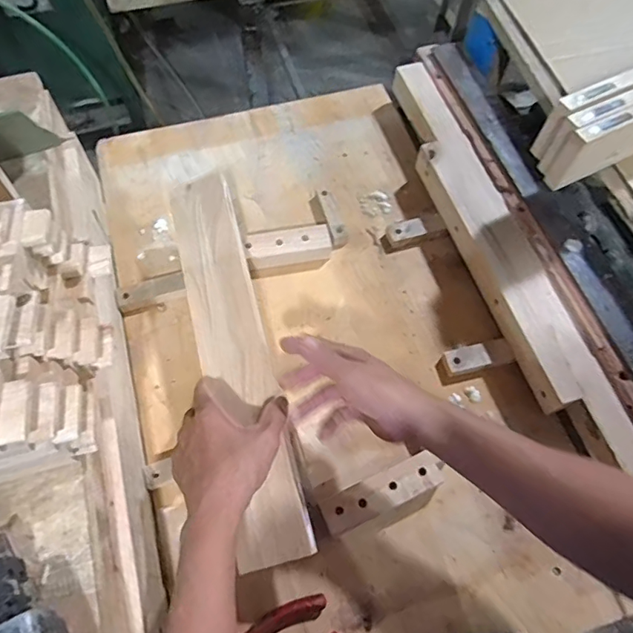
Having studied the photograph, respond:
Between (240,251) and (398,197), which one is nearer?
(240,251)

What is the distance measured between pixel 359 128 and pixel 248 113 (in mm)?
186

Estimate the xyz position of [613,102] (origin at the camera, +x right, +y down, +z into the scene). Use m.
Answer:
(0.328, -0.236, 0.551)

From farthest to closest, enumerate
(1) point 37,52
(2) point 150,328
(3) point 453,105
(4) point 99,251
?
(1) point 37,52 → (3) point 453,105 → (2) point 150,328 → (4) point 99,251

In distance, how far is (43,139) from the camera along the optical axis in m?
0.571

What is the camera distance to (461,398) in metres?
0.628

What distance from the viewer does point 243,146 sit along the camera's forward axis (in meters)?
0.803

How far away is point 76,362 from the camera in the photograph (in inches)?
17.49

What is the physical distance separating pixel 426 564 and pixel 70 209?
587 millimetres

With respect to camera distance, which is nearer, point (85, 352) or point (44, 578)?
point (44, 578)

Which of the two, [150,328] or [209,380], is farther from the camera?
[150,328]

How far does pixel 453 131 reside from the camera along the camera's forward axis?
738 millimetres

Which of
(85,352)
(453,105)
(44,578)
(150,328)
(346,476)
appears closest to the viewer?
(44,578)

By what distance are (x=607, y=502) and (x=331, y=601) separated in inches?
11.58

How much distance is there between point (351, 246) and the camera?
71.8 cm

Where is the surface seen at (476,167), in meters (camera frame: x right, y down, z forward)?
(0.229, -0.213, 0.711)

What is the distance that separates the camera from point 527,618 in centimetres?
52.1

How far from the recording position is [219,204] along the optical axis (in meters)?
0.624

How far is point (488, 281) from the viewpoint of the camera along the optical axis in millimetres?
647

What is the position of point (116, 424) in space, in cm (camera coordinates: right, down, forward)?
(-20.4, 11.1, 50.9)

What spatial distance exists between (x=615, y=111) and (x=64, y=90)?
1.653m

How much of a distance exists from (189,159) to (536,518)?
674 millimetres

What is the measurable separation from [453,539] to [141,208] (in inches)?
24.16
